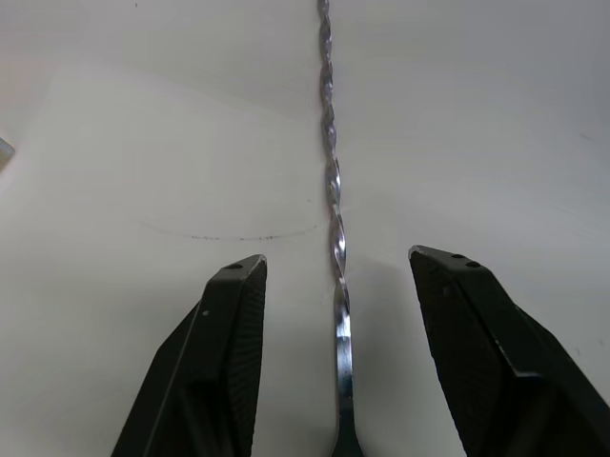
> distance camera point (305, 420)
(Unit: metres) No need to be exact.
~0.09 metres
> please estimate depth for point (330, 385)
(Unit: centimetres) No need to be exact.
~10 centimetres
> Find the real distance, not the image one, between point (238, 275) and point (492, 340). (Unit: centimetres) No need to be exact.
~5 centimetres
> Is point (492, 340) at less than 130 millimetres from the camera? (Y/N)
Y
